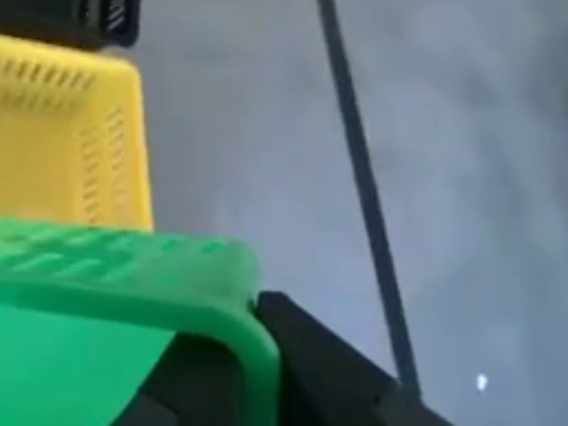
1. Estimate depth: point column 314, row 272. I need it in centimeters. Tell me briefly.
The camera is separated from point column 314, row 272 by 176.0 cm.
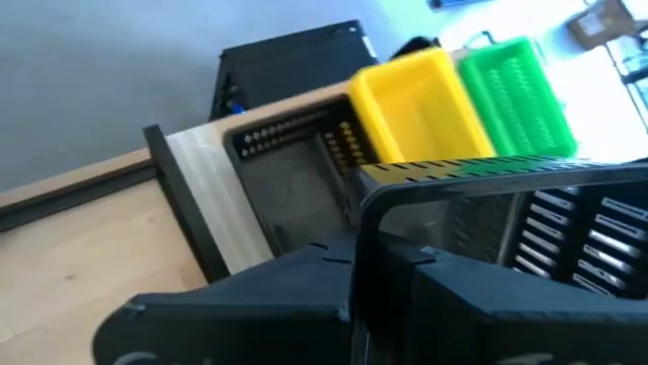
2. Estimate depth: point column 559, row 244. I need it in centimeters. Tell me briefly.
The camera is separated from point column 559, row 244 by 14.3 cm.
